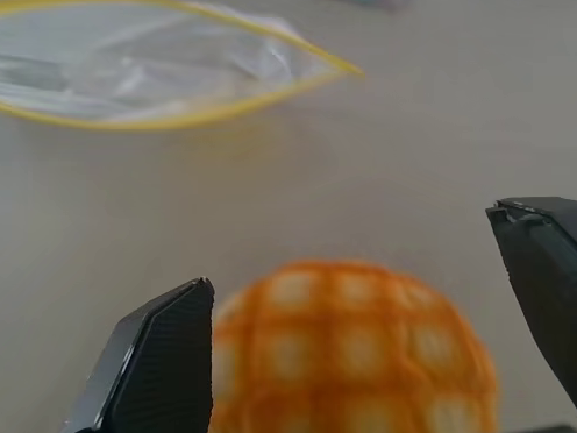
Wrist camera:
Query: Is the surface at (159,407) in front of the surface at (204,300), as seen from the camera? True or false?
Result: true
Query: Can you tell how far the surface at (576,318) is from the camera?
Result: 6.5 centimetres
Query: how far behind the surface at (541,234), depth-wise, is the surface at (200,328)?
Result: 2.5 centimetres
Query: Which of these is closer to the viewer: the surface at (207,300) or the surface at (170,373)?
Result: the surface at (170,373)
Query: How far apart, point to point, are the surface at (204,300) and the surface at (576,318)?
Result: 7.2 centimetres
